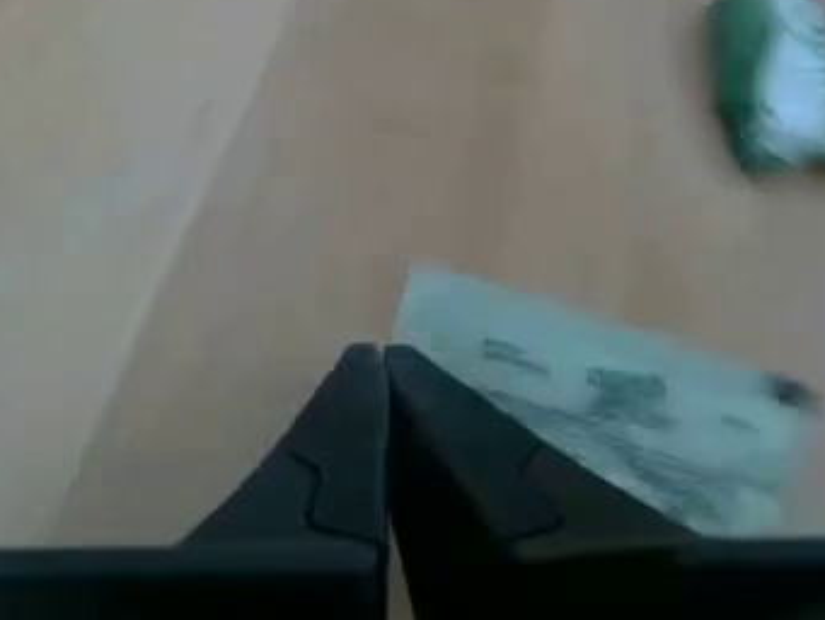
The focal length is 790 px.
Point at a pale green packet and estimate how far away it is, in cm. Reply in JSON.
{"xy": [673, 420], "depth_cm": 11.4}
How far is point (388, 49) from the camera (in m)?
0.14
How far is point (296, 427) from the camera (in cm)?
8.0
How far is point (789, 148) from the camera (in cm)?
14.3
